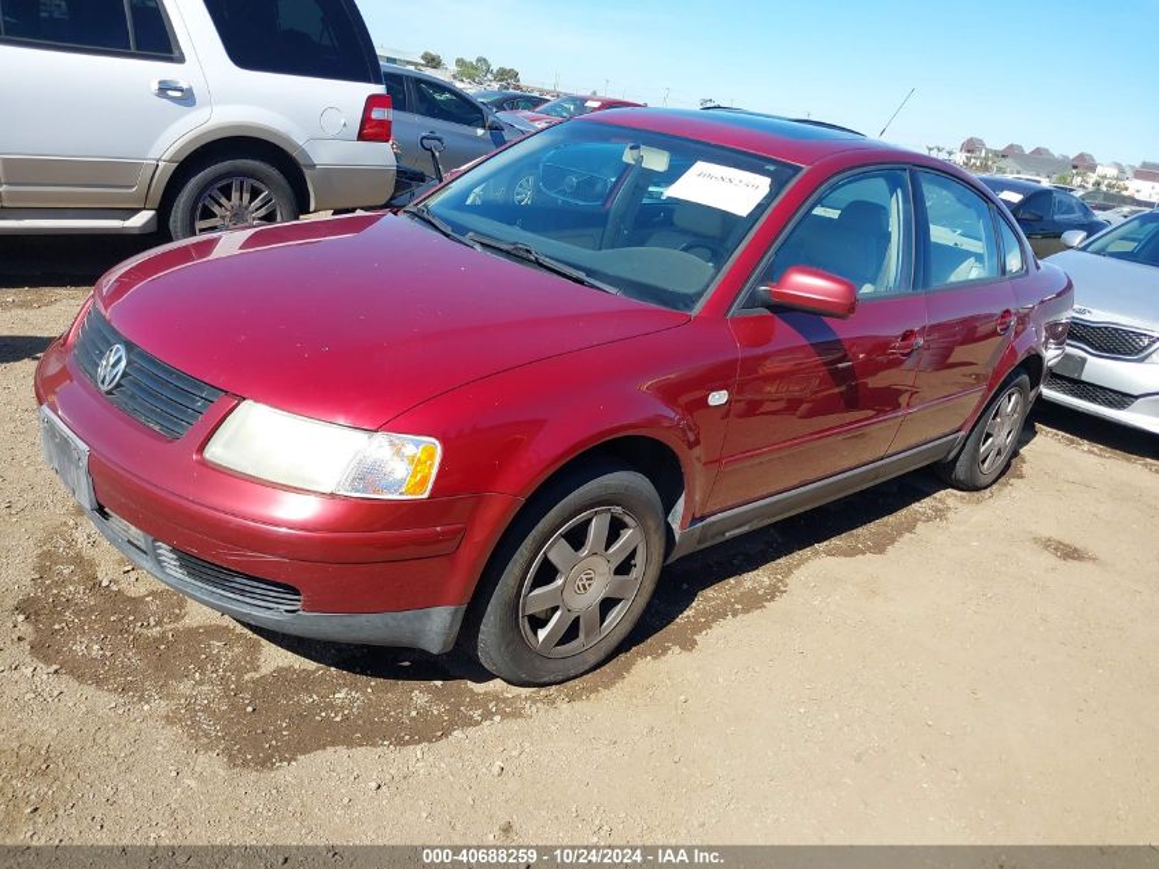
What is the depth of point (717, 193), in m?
3.439
